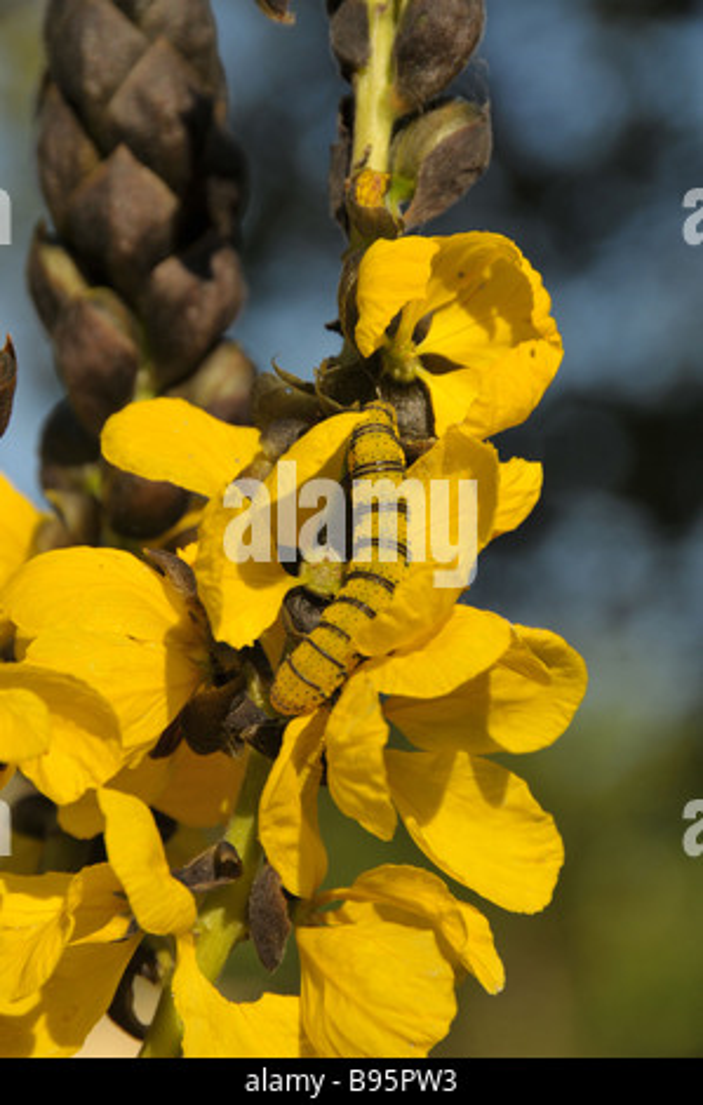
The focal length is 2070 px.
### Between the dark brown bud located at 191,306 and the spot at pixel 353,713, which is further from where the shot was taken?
the dark brown bud located at 191,306

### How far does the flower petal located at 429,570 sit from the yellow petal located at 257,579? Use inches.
0.8 inches

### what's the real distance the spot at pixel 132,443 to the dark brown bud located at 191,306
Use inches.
1.8 inches

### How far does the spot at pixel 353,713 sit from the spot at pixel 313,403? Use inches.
1.4 inches

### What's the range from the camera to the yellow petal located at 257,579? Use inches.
8.7 inches

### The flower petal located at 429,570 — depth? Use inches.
8.3 inches

